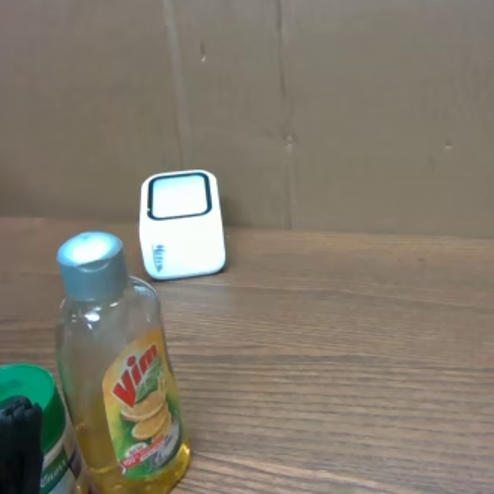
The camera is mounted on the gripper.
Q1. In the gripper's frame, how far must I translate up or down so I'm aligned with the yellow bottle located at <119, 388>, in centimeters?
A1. 10.0 cm down

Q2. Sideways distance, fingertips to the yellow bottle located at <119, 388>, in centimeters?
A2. 9.3 cm left

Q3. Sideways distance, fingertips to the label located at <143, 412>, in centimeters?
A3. 8.5 cm left

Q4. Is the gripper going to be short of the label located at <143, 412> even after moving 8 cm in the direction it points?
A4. yes

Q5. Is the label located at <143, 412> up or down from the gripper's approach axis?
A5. down

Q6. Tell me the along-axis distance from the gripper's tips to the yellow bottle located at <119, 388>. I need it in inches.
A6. 4.9 in

